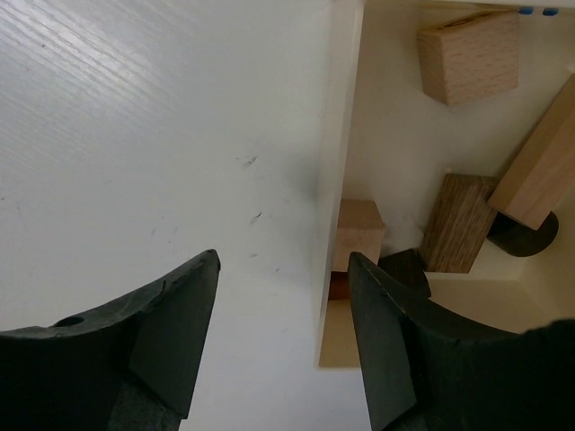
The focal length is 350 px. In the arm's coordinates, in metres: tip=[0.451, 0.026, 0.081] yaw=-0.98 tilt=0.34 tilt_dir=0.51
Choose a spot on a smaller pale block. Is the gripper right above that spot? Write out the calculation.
Smaller pale block: at (360, 233)
Going straight down, the gripper lands at: (283, 187)
Error right in the picture ≈ 0.040 m
Error up in the picture ≈ -0.012 m
Picture right, in the arm's axes = (cos(yaw), sin(yaw)) = (cos(-0.98), sin(-0.98)) = (0.557, -0.830)
Picture up, in the arm's axes = (-sin(yaw), cos(yaw)) = (0.830, 0.557)
Move = error right · picture right + error up · picture up = 0.040 · (0.557, -0.830) + (-0.012) · (0.830, 0.557) = (0.012, -0.040) m
New position = tip + move = (0.451, 0.026) + (0.012, -0.040) = (0.463, -0.014) m
Distance to move = √(0.012² + (-0.040)²) = 0.042 m
Lined up (within 0.02 m)? 0.042 ≥ 0.02, so no
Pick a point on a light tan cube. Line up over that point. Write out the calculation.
Light tan cube: at (468, 54)
Going straight down, the gripper lands at: (283, 187)
Error right in the picture ≈ 0.078 m
Error up in the picture ≈ 0.074 m
Picture right, in the arm's axes = (cos(yaw), sin(yaw)) = (cos(-0.98), sin(-0.98)) = (0.557, -0.830)
Picture up, in the arm's axes = (-sin(yaw), cos(yaw)) = (0.830, 0.557)
Move = error right · picture right + error up · picture up = 0.078 · (0.557, -0.830) + 0.074 · (0.830, 0.557) = (0.105, -0.024) m
New position = tip + move = (0.451, 0.026) + (0.105, -0.024) = (0.556, 0.002) m
Distance to move = √(0.105² + (-0.024)²) = 0.108 m
Lined up before moving (within 0.02 m)? 0.108 ≥ 0.02, so no
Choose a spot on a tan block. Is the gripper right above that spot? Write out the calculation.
Tan block: at (540, 175)
Going straight down, the gripper lands at: (283, 187)
Error right in the picture ≈ 0.128 m
Error up in the picture ≈ 0.019 m
Picture right, in the arm's axes = (cos(yaw), sin(yaw)) = (cos(-0.98), sin(-0.98)) = (0.557, -0.830)
Picture up, in the arm's axes = (-sin(yaw), cos(yaw)) = (0.830, 0.557)
Move = error right · picture right + error up · picture up = 0.128 · (0.557, -0.830) + 0.019 · (0.830, 0.557) = (0.087, -0.096) m
New position = tip + move = (0.451, 0.026) + (0.087, -0.096) = (0.538, -0.070) m
Distance to move = √(0.087² + (-0.096)²) = 0.130 m
Lined up (within 0.02 m)? 0.130 ≥ 0.02, so no
